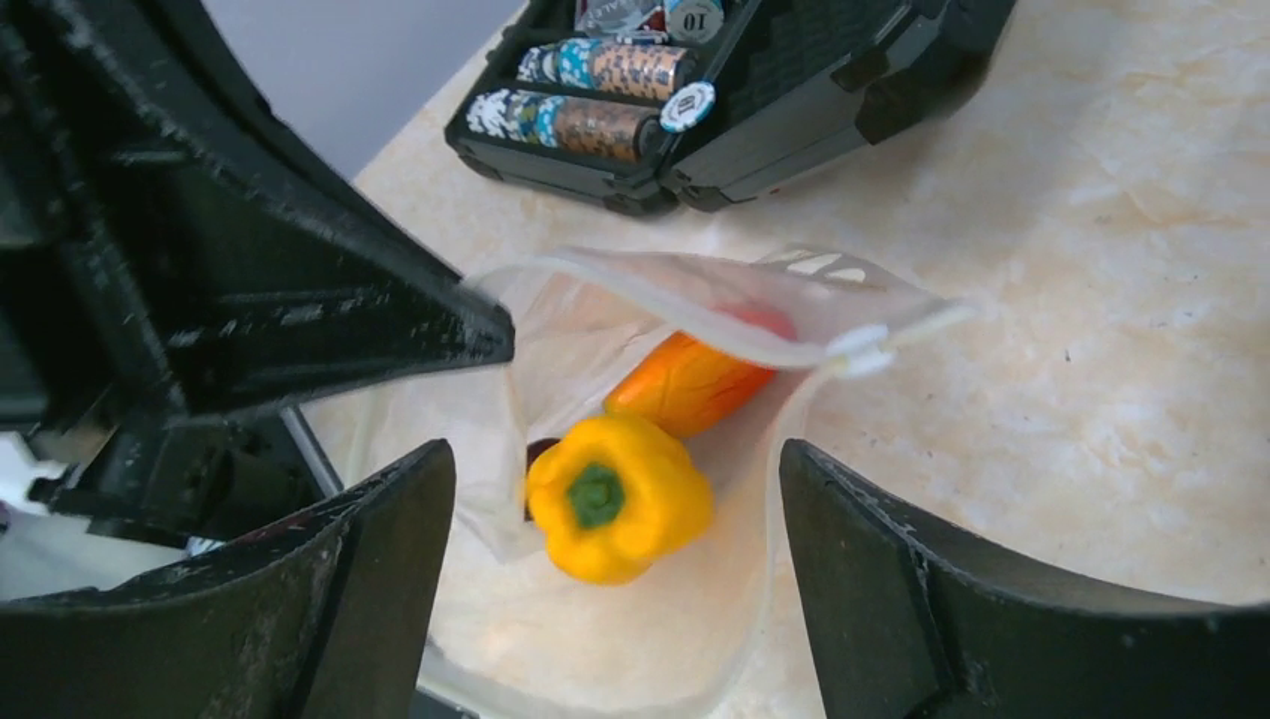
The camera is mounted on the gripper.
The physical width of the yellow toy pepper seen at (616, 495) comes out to 7.1 centimetres.
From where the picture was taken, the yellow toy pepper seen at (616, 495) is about 27.0 centimetres away.
